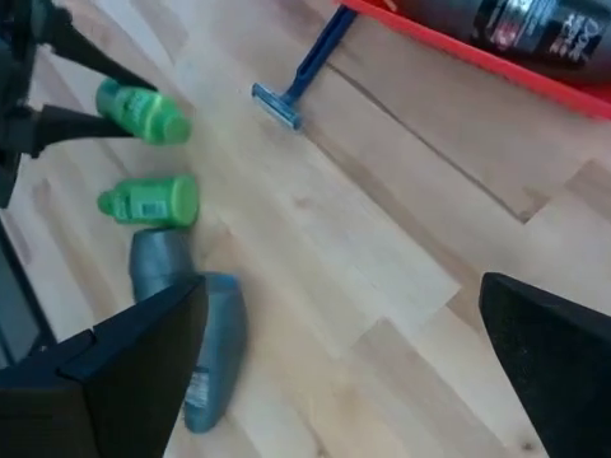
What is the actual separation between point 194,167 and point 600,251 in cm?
26.9

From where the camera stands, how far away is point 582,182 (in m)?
0.190

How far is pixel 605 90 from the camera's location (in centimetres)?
18.1

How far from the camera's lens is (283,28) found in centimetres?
28.6

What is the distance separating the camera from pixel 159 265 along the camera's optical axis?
0.944 feet

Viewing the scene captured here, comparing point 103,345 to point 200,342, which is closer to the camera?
point 103,345

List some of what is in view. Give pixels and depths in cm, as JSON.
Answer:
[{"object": "black bottle", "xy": [546, 23], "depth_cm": 17.1}]

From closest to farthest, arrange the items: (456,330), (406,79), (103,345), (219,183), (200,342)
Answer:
1. (103,345)
2. (200,342)
3. (456,330)
4. (406,79)
5. (219,183)

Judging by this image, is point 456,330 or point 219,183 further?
point 219,183

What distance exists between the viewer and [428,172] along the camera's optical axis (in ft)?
0.750

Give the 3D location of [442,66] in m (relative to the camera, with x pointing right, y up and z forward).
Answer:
(0.076, 0.090, 0.227)

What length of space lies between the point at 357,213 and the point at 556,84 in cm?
12.7

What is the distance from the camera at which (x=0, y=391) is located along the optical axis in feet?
0.148

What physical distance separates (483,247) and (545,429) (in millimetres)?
140

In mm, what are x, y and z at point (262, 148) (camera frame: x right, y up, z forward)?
(-30, 57, 291)

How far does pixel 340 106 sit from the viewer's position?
0.852ft

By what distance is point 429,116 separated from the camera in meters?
0.230
